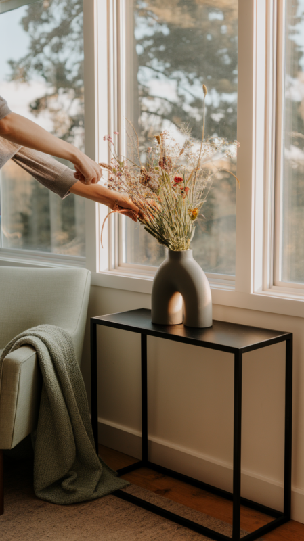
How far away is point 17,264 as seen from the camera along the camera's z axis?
2.99m

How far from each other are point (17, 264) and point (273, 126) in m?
1.71

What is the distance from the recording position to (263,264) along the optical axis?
6.52ft

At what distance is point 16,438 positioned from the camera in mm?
1879

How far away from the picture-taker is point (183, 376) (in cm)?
220

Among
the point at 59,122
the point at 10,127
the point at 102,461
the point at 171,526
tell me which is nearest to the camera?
the point at 10,127

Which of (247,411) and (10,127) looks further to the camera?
(247,411)

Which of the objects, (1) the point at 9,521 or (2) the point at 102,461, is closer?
(1) the point at 9,521

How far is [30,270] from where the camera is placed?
101 inches

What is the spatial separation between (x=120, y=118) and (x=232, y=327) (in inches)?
48.6

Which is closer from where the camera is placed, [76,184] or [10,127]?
[10,127]

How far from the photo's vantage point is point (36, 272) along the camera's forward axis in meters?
2.52

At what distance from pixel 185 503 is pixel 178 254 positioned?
3.20 feet

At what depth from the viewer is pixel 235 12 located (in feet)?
6.63

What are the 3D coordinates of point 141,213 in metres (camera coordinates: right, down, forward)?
(-0.04, -0.22, 1.95)

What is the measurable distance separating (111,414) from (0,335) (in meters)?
0.67

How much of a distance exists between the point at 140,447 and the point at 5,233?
65.4 inches

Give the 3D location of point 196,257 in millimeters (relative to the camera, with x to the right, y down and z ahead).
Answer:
(198, -58, 2266)

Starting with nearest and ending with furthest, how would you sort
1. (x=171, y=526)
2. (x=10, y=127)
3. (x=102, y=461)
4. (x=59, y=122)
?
1. (x=10, y=127)
2. (x=171, y=526)
3. (x=102, y=461)
4. (x=59, y=122)

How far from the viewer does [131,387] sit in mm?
2430

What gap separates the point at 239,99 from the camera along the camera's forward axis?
192cm

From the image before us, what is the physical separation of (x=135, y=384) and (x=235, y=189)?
102cm

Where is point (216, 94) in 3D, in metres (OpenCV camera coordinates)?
(0.27, -0.73, 2.11)
